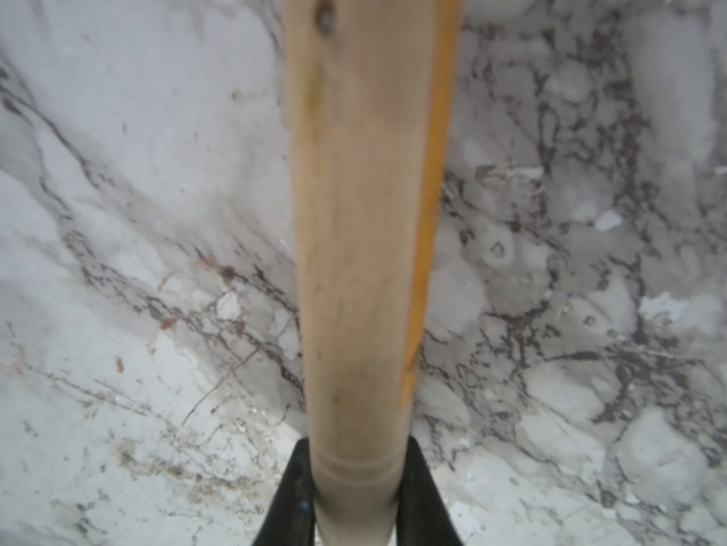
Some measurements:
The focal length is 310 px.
sensor-to-surface at (x=142, y=122) distance	0.071 m
the surface at (x=506, y=88) range from camera	0.072 m
depth of the surface at (x=239, y=198)	0.077 m
the surface at (x=654, y=351) depth value	0.092 m
the surface at (x=654, y=351) → the surface at (x=239, y=198) length	0.121 m
